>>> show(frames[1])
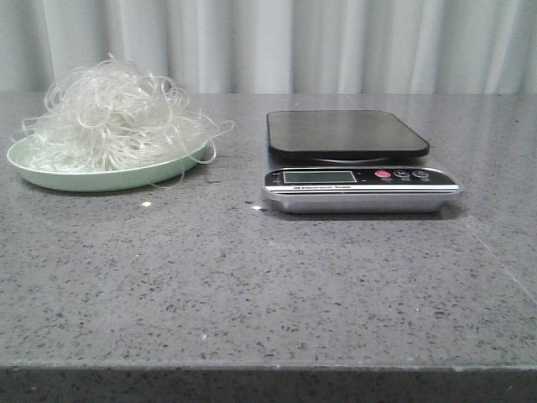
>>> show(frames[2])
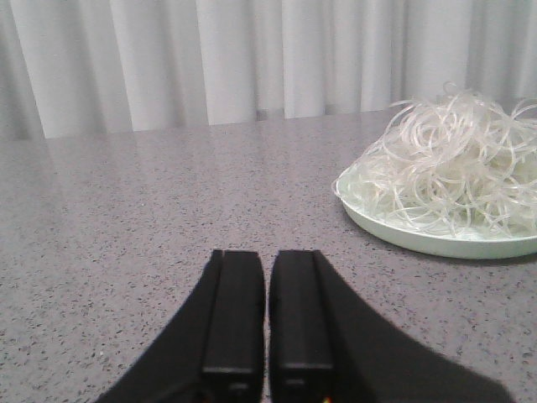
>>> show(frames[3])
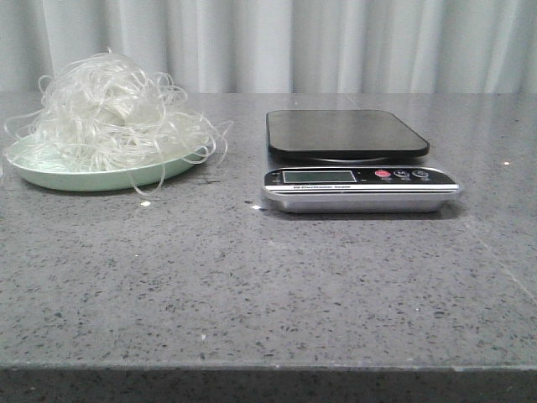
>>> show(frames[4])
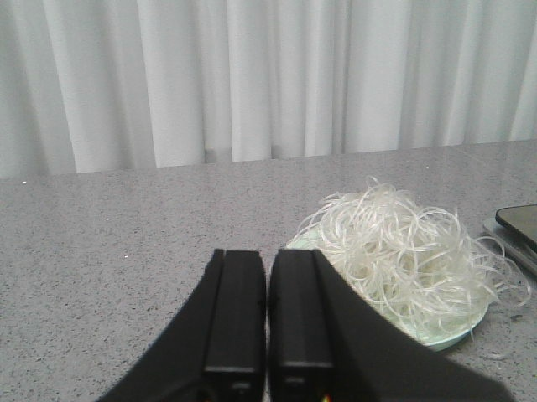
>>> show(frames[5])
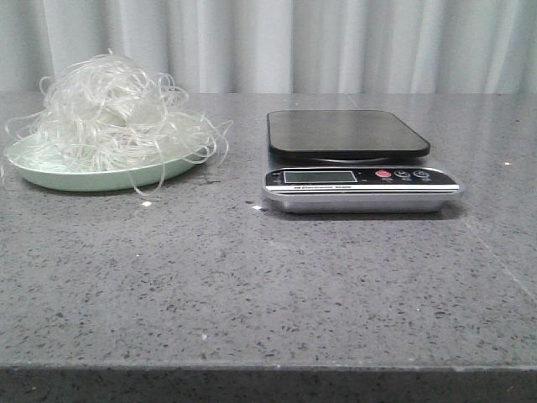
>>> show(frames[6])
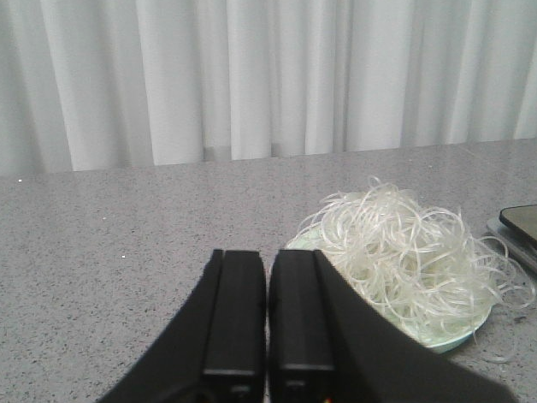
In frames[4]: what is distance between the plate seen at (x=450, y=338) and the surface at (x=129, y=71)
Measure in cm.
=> 60 cm
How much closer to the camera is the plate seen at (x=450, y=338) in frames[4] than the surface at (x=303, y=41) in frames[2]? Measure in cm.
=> 36 cm
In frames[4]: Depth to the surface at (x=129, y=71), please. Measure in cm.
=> 68 cm
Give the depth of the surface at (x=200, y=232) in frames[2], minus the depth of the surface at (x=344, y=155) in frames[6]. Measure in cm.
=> -38 cm
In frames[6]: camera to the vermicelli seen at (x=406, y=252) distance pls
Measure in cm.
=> 33 cm
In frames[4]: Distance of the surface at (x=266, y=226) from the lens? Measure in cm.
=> 50 cm
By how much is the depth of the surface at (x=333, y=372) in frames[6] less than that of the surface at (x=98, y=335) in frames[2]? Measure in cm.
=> 16 cm
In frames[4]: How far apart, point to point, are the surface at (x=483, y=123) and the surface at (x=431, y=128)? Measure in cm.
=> 11 cm
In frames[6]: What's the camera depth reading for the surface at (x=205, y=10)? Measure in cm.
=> 64 cm
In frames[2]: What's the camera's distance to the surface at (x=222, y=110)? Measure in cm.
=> 70 cm
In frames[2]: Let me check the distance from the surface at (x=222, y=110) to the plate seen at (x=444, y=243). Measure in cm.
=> 50 cm
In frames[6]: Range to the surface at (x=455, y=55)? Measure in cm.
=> 71 cm
